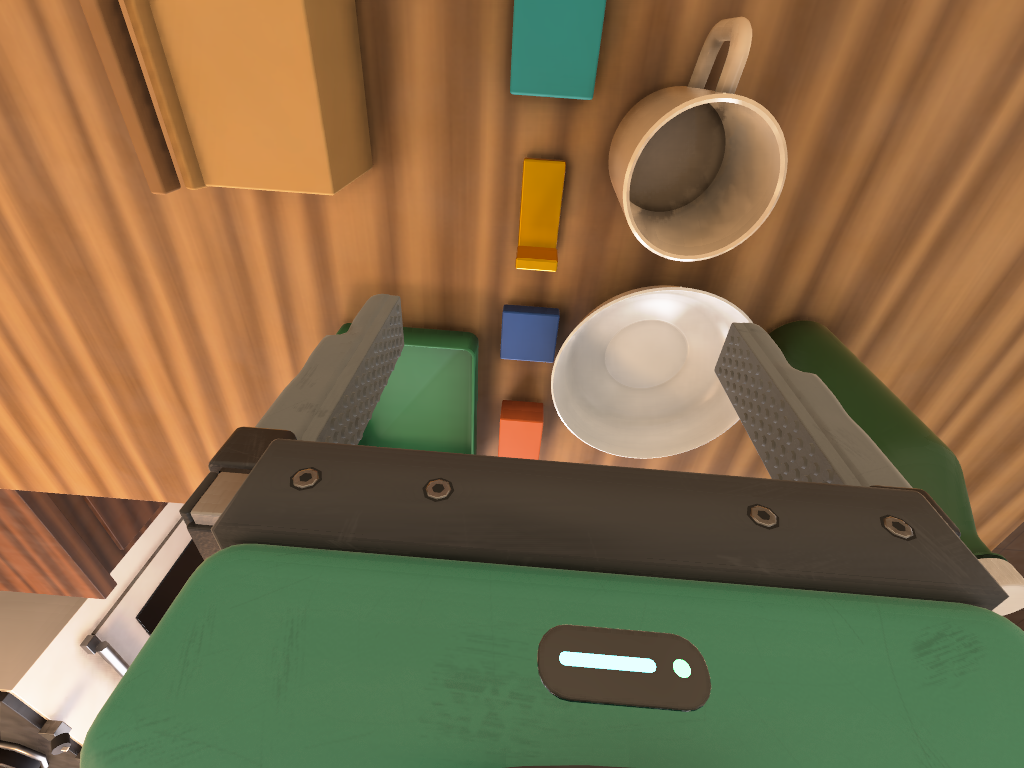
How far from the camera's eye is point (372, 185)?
1.294 ft

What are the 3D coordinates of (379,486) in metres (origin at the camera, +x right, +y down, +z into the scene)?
(-0.021, 0.016, 0.073)

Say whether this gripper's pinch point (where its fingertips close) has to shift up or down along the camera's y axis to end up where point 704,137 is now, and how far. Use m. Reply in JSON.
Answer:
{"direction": "up", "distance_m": 0.169}

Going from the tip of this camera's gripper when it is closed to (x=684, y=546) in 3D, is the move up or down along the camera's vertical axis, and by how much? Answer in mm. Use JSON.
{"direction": "down", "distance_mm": 41}

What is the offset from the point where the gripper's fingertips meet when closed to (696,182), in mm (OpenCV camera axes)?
(130, -143, 211)

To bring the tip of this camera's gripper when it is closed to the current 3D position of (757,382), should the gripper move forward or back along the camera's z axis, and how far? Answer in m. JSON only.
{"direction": "back", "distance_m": 0.028}

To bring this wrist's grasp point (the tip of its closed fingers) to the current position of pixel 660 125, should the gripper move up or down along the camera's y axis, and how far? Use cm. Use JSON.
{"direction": "up", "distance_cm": 13.0}

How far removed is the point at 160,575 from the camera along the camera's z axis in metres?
1.541

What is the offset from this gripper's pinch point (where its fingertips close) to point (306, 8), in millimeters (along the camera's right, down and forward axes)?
(-131, -189, 95)

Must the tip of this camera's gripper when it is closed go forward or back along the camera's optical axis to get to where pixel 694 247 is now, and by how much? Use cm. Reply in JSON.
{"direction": "forward", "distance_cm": 15.8}

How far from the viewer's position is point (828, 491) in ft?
0.254

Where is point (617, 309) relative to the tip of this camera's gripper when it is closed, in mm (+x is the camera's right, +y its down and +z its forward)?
(80, -51, 267)

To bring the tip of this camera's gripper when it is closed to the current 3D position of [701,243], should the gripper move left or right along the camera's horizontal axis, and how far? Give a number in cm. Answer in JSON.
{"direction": "right", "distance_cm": 11.4}

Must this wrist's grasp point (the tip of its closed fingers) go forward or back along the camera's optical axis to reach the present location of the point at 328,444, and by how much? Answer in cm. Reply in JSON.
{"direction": "back", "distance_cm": 8.3}

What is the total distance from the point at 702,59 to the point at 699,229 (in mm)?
107

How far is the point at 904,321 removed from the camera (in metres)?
0.440

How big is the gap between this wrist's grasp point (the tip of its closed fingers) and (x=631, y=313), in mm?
293

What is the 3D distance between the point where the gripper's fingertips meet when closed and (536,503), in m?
0.099

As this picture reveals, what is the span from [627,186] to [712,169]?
127mm
